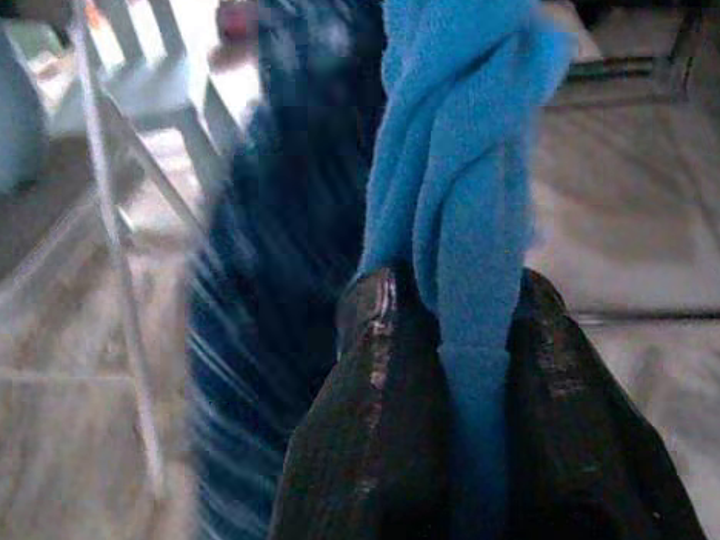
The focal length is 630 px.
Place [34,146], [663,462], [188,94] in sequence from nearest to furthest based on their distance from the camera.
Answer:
1. [663,462]
2. [34,146]
3. [188,94]

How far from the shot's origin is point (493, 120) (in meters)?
0.07

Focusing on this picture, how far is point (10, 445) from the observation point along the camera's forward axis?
1037 mm

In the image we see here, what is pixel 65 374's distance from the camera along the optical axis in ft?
3.61

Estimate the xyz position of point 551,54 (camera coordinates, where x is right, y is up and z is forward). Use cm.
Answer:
(2.3, 2.6, 7.4)

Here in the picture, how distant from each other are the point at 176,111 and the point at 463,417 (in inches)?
47.17

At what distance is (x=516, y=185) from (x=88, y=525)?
100.7 centimetres

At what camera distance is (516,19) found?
0.240ft

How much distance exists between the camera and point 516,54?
72 mm

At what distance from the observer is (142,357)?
34.03 inches

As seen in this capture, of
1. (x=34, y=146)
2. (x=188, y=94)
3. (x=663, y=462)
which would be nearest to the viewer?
(x=663, y=462)

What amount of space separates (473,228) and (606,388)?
2.2cm

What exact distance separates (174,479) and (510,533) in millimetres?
963

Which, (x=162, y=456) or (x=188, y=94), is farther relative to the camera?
(x=188, y=94)

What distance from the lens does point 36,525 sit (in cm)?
93.1

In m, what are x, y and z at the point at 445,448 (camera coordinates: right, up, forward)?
(0.008, -0.017, 0.059)

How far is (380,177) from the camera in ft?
0.28

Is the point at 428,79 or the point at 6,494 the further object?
the point at 6,494

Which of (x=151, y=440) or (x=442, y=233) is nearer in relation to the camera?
(x=442, y=233)

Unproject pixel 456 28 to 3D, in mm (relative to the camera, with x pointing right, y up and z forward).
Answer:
(12, 29, 74)

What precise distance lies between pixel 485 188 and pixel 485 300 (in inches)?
0.49

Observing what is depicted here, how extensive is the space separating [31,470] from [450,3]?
110.8 cm

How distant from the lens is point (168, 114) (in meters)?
1.17
